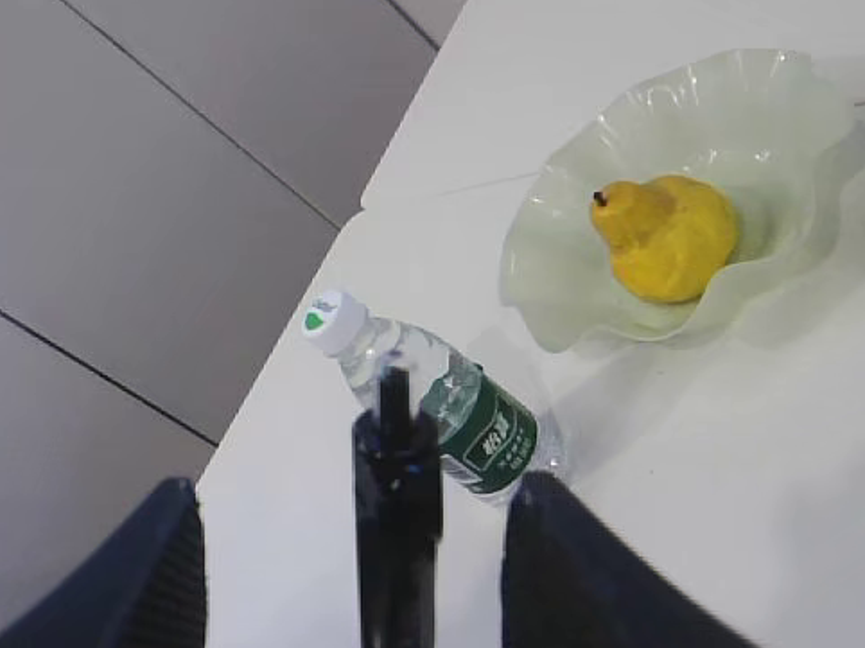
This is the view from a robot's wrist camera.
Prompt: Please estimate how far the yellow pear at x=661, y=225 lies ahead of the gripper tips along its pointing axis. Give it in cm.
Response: 36.5 cm

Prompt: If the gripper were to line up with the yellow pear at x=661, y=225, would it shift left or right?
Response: Right

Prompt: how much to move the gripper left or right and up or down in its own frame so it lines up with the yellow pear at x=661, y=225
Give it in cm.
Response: 18.2 cm right; 8.5 cm down

